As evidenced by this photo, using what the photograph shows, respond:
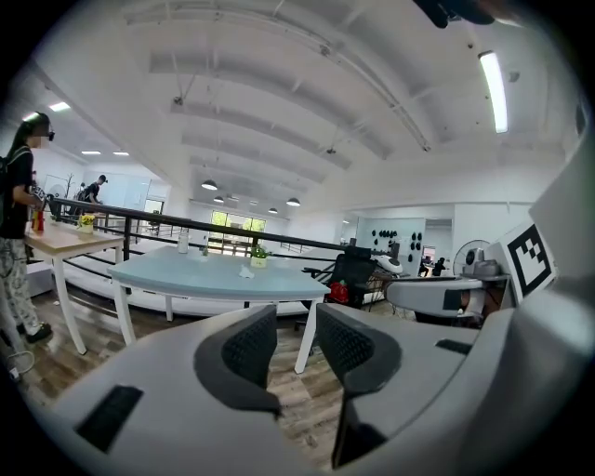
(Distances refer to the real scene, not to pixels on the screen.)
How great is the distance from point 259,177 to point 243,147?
1.635m

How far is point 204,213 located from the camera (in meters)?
5.933

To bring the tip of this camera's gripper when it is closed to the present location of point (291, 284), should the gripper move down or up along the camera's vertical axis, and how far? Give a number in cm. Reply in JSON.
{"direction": "down", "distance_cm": 23.0}

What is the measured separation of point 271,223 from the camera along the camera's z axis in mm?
7024

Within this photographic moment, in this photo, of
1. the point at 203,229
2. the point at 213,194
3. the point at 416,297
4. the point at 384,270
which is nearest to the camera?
the point at 416,297

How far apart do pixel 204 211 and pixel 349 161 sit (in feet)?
21.457

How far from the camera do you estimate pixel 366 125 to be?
2.484 metres

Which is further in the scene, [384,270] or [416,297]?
[384,270]

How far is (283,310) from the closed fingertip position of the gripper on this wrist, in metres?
1.845

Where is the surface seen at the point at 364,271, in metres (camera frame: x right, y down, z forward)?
(0.768, 0.396, 1.514)

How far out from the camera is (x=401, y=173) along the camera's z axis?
9.974ft

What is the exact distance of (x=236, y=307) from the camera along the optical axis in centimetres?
148.1

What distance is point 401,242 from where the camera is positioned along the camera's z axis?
175.16 inches

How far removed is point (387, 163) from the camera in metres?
3.395

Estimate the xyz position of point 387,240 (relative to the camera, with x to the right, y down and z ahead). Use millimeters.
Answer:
(3437, 98, 4922)

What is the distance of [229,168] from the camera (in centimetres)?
501.5

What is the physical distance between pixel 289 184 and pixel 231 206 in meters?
2.965

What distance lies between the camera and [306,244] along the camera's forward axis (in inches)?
69.74

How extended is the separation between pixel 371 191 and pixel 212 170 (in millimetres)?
6079

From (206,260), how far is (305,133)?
3.928 metres

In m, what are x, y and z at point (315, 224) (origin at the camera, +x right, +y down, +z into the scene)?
(0.731, -0.569, 5.937)

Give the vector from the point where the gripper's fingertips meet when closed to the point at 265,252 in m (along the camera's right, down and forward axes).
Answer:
(-0.264, 0.060, 0.957)

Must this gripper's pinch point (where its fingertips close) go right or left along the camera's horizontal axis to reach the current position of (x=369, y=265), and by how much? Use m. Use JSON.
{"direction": "right", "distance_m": 0.829}

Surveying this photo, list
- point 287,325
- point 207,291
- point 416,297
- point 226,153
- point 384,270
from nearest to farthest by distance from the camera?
1. point 416,297
2. point 207,291
3. point 287,325
4. point 384,270
5. point 226,153

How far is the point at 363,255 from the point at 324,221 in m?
3.974

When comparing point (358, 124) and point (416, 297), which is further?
point (358, 124)

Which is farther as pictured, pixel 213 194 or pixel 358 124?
pixel 213 194
